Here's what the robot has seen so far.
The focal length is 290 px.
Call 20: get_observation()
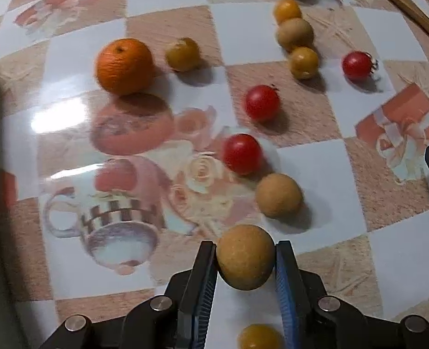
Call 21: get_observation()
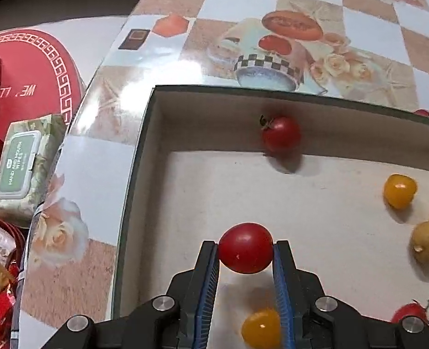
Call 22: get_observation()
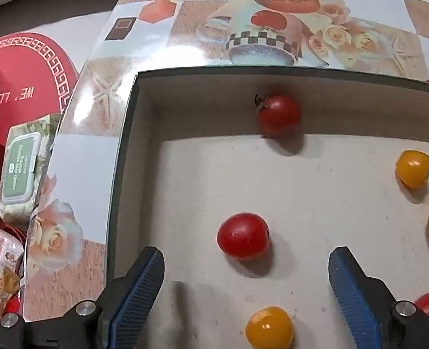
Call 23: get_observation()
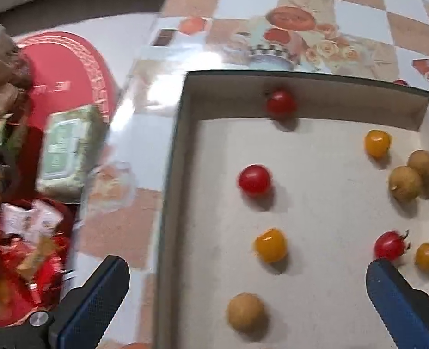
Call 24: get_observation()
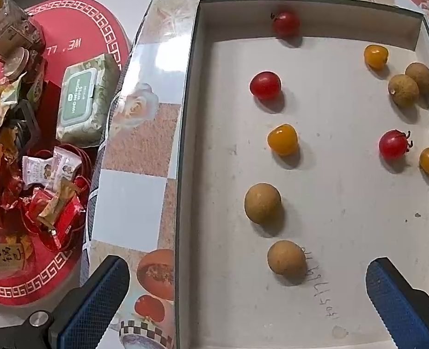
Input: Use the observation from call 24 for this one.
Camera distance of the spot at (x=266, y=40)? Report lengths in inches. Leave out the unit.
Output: 9.1
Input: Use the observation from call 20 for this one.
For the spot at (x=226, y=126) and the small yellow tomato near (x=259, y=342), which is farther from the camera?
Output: spot at (x=226, y=126)
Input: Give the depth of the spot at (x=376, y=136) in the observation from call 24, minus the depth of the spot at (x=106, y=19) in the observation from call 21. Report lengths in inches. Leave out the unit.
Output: -31.0
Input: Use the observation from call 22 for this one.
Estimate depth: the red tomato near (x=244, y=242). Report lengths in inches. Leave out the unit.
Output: 4.8
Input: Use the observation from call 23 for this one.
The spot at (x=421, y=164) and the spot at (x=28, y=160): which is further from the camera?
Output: spot at (x=28, y=160)
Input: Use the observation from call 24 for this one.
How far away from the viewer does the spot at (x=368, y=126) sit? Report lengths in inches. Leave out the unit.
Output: 7.9
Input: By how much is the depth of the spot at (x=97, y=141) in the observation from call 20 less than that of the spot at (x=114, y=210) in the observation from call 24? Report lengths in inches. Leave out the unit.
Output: 2.7
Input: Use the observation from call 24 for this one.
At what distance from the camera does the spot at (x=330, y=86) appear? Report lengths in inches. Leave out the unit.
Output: 8.4
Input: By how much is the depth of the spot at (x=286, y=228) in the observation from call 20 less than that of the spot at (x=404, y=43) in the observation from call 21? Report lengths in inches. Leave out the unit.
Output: 2.2
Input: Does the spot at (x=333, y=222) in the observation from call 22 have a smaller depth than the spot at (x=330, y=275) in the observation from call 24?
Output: Yes
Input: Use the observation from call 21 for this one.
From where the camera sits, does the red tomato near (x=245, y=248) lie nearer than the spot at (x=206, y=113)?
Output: Yes
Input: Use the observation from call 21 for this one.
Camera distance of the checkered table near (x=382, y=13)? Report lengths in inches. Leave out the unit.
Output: 8.9
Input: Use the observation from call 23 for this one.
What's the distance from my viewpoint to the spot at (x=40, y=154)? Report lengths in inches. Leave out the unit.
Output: 17.1
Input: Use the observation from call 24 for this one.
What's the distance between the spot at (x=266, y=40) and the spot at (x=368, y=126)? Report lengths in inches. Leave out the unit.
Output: 4.6
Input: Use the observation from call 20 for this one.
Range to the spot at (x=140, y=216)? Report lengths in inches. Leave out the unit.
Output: 6.1
